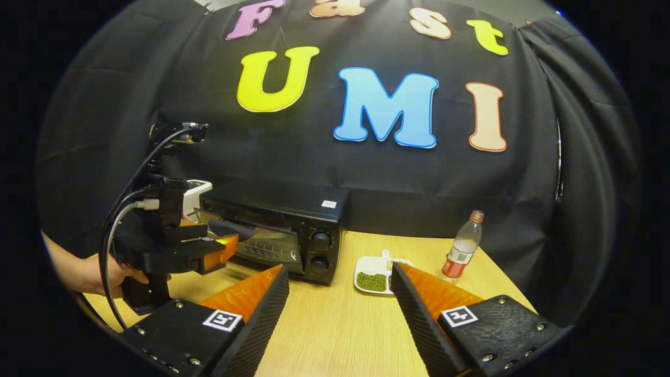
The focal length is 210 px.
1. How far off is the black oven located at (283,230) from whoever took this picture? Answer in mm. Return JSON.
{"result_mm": 360}
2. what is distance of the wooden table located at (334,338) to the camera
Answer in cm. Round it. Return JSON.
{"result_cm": 25}
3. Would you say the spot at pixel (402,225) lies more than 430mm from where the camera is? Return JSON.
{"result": true}
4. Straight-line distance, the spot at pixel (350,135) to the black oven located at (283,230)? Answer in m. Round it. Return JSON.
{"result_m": 0.39}
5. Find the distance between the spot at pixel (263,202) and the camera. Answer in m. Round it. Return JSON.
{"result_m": 0.43}
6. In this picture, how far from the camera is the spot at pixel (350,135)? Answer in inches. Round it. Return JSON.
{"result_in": 24}
